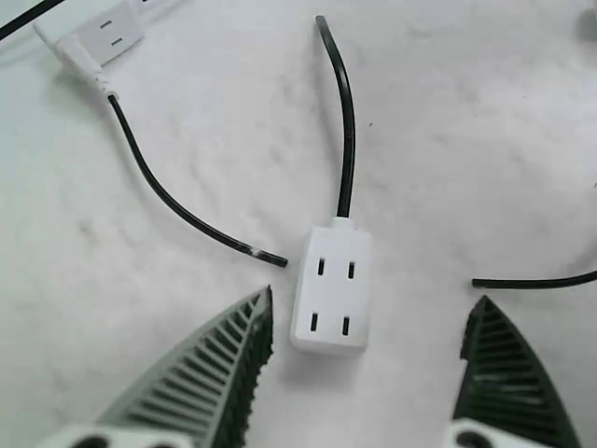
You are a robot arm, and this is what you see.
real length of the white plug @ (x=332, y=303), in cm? About 5.7 cm
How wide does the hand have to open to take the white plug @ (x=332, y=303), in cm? About 2.7 cm
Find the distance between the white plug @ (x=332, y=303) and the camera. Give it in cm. About 16.1 cm
